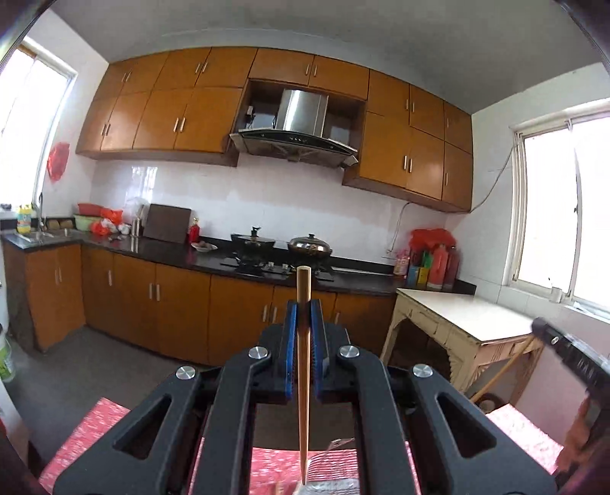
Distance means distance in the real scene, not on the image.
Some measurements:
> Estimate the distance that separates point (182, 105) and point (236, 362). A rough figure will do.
186 cm.
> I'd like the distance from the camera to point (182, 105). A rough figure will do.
132 cm.
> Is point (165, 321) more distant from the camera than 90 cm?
Yes.
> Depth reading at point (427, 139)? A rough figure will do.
154 cm.
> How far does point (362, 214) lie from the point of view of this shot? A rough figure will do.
192 cm.
